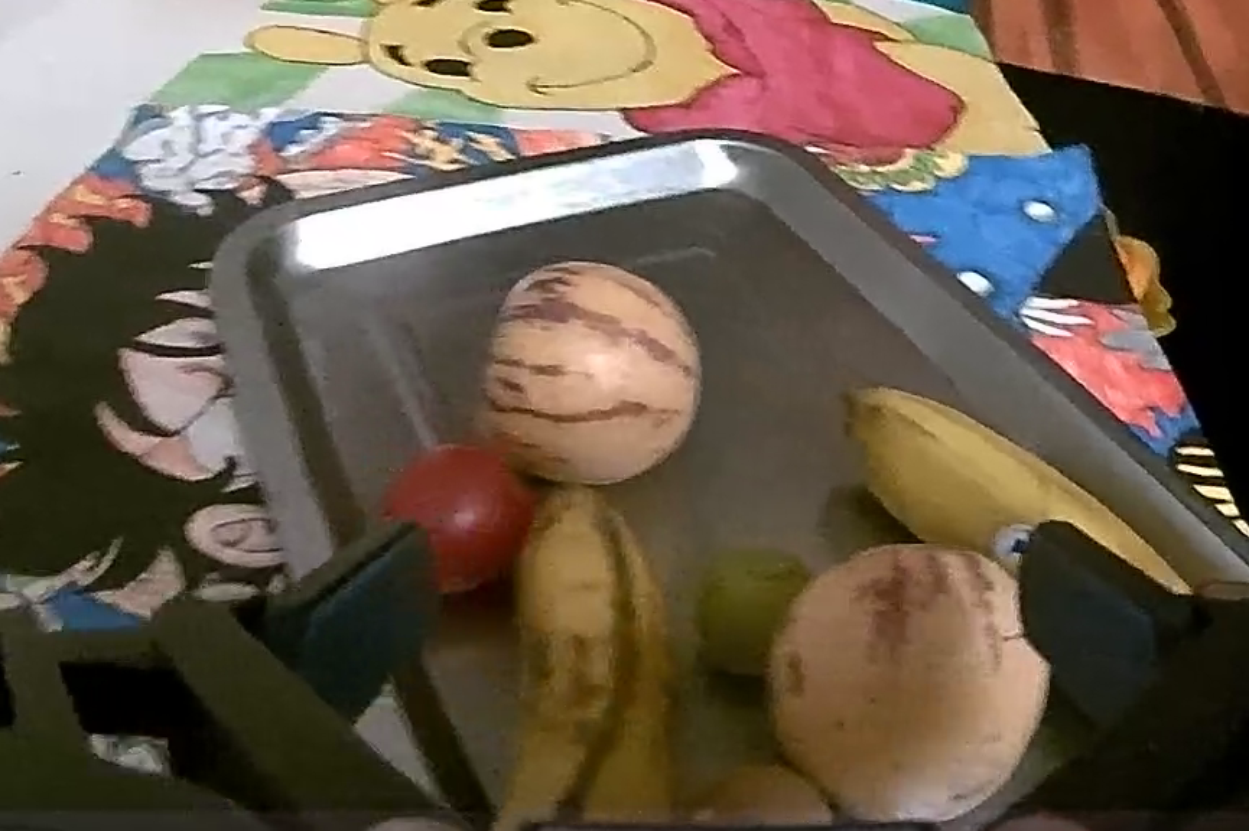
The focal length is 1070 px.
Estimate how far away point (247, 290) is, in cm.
27.7
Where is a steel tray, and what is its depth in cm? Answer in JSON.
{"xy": [358, 308], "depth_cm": 29.4}
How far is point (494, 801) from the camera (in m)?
0.175
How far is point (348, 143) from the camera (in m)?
0.368
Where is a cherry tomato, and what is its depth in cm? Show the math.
Position in the image: (464, 497)
Opposite edges: (420, 456), (509, 569)
Size in pixels = √((509 - 420)² + (569 - 456)²) = 144 px
Real size ≈ 3.0 cm
Depth = focal length × real size / size in pixels = 1070 × 3.0 / 144 = 22.3 cm
